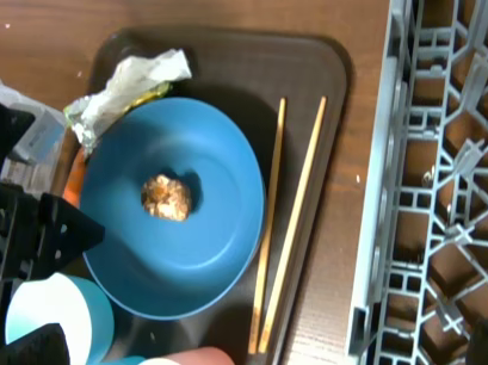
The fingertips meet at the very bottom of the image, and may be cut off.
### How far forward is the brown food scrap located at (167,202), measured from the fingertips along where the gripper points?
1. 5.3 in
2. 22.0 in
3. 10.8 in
3.

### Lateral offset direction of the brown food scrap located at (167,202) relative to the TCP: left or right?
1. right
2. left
2.

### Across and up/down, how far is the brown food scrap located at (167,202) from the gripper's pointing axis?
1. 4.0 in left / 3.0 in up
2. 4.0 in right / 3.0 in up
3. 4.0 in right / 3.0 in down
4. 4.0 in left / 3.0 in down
4.

